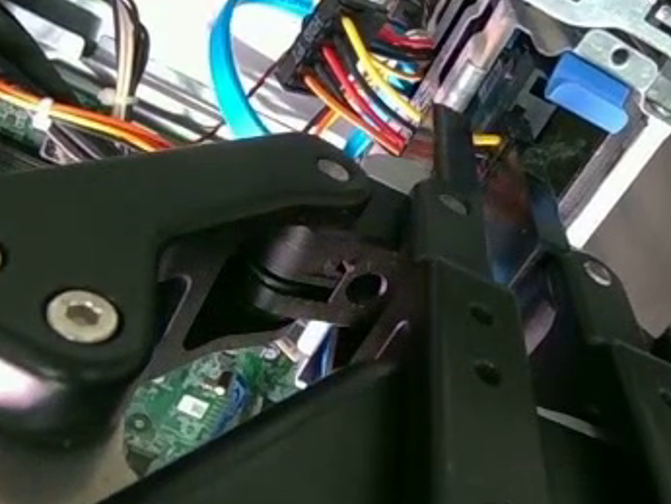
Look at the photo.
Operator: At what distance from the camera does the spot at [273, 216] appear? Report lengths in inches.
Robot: Roughly 4.0 in from the viewpoint.
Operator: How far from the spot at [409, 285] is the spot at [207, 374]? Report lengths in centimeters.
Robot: Looks like 29.8 cm.
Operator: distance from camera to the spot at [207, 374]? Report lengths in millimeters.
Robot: Depth: 385 mm.
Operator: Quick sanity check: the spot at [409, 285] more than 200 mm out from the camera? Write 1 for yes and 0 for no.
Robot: 0
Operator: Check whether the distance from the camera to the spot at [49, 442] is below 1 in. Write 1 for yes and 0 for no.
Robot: 0
